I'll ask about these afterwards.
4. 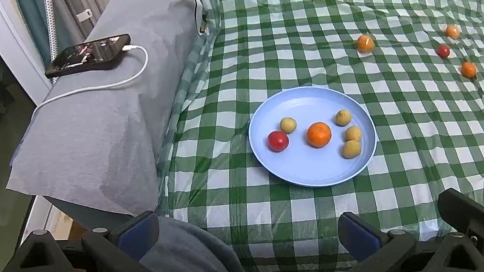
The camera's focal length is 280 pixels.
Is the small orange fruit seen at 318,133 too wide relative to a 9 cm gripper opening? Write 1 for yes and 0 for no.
0
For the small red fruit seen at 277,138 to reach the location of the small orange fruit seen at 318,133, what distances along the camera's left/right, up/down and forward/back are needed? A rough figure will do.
right 6 cm / up 1 cm / back 1 cm
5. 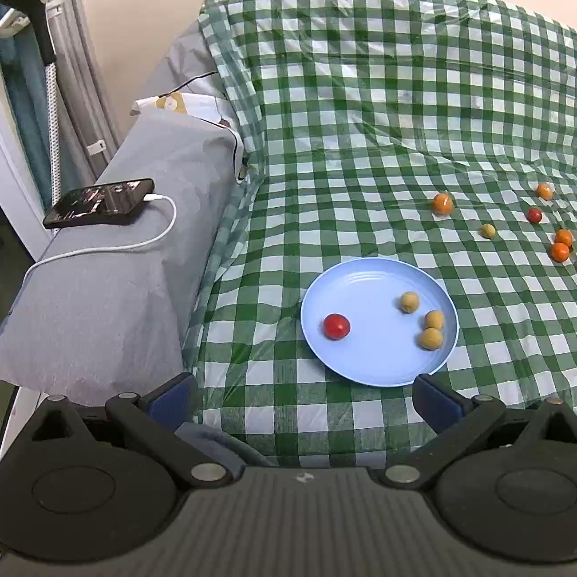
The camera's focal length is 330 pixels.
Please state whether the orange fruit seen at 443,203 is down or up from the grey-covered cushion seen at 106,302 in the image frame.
up
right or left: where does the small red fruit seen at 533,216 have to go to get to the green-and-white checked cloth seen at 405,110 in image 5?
left
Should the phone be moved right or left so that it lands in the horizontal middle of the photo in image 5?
right
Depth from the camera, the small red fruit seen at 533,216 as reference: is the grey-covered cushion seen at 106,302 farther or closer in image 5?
closer
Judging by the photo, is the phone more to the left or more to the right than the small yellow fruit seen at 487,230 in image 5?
left
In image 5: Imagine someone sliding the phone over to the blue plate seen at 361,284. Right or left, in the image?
right
